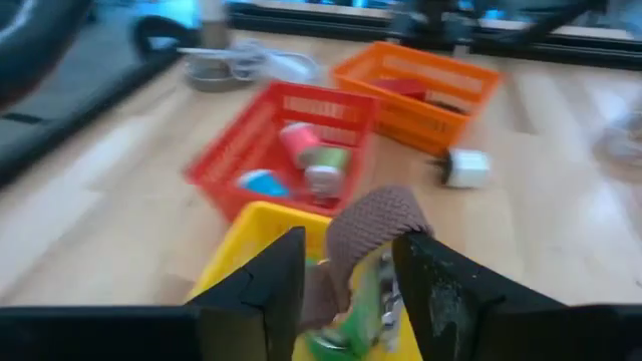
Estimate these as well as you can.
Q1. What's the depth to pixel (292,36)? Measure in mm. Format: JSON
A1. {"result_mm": 558}

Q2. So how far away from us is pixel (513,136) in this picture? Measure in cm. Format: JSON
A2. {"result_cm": 35.5}

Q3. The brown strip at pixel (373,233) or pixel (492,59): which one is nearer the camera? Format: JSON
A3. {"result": "brown strip at pixel (373,233)"}

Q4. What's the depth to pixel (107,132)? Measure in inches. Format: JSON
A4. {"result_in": 14.0}

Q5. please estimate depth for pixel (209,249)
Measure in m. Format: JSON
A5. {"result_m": 0.247}

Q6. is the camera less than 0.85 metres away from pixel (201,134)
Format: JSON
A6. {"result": true}

